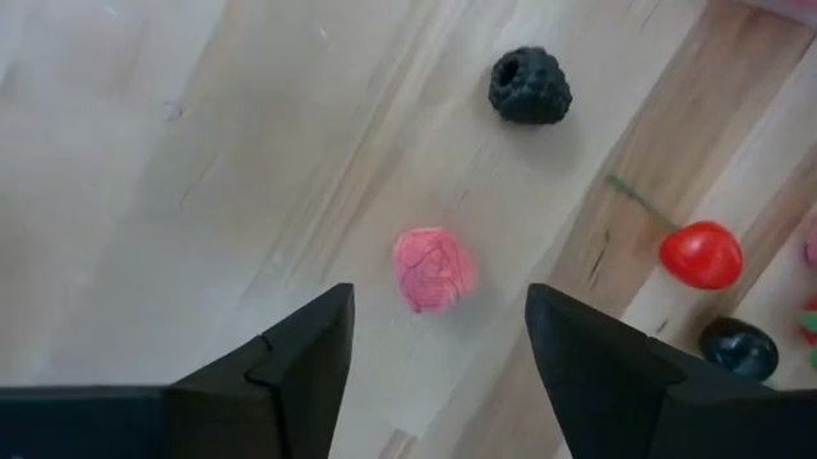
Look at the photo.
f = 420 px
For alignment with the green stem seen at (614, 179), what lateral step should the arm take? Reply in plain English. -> The left-right offset of the green stem seen at (614, 179) with respect to the end effector is 2.5 inches to the right.
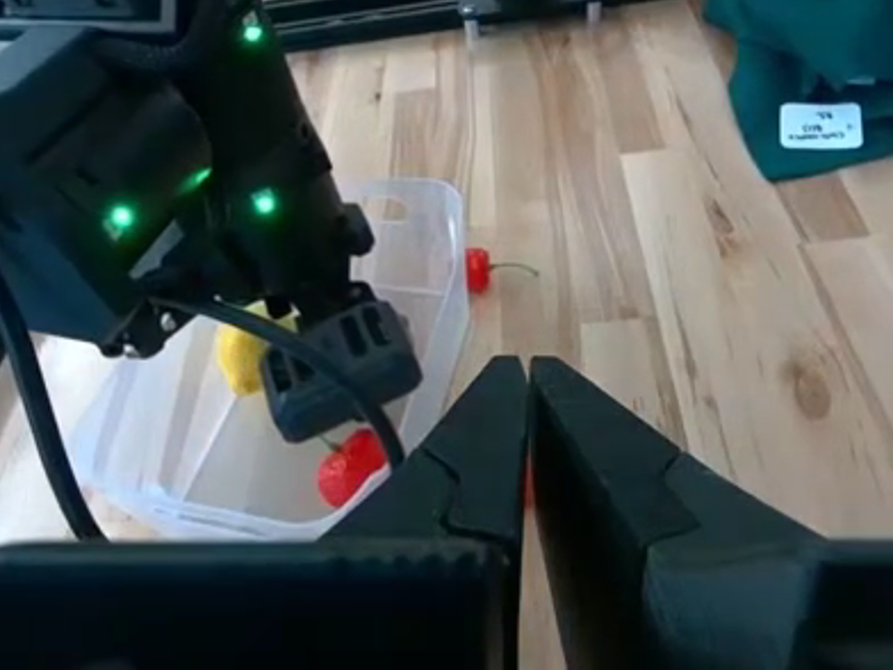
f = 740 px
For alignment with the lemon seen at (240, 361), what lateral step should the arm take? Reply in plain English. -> The left-right offset of the lemon seen at (240, 361) with respect to the end effector is 5.4 inches to the left.
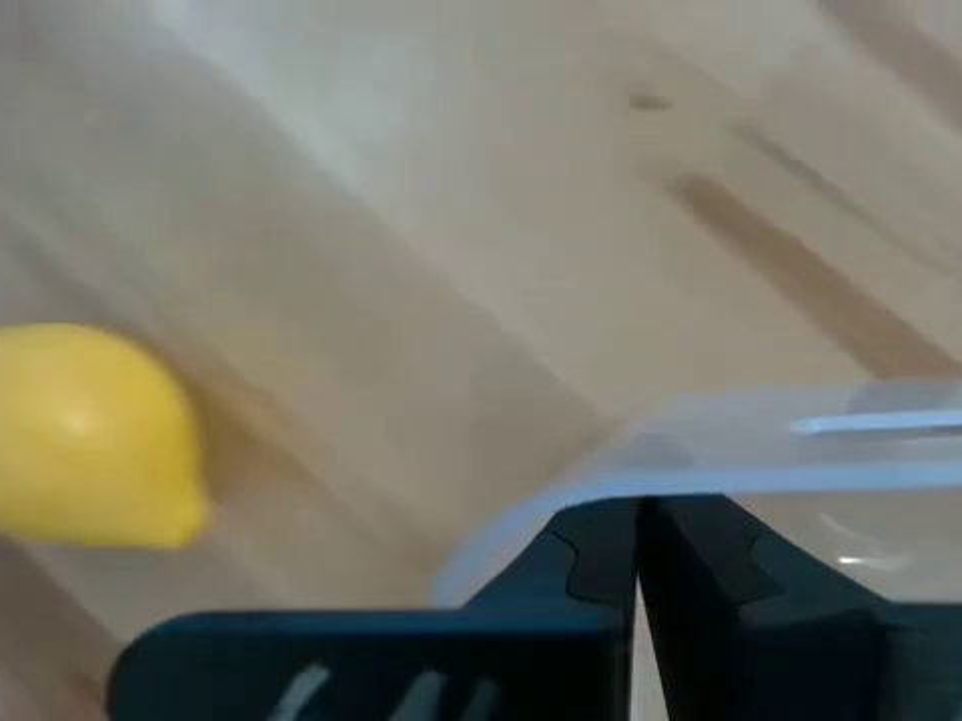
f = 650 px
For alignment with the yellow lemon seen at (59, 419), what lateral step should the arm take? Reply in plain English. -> The left-right offset of the yellow lemon seen at (59, 419) with respect to the end effector is 4.3 inches to the left.
